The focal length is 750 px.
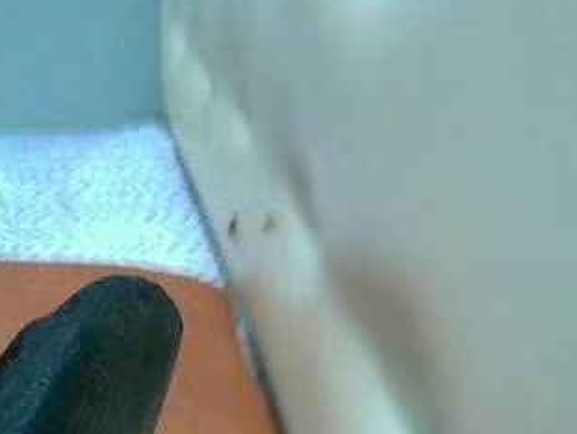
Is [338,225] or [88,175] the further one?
[88,175]

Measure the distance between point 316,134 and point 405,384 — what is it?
124 millimetres

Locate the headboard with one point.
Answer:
(533, 186)

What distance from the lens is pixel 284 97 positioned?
37.1cm

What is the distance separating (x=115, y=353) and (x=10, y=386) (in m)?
0.013

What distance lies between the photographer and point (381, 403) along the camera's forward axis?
259 millimetres

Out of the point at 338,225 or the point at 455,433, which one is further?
the point at 338,225

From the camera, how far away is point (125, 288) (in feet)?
0.313

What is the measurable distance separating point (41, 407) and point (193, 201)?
705 mm

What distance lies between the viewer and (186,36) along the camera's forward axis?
0.693m

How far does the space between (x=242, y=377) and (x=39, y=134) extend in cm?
58.4

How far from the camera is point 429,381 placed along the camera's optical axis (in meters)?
0.218

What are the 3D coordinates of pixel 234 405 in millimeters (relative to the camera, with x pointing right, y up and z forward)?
(-26, -94, 369)

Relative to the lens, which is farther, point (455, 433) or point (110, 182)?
point (110, 182)

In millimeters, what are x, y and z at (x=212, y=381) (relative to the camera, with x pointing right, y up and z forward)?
(-38, -84, 380)

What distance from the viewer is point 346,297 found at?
29.2 centimetres

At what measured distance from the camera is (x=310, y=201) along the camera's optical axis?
0.335 meters

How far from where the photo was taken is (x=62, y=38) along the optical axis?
90.2cm
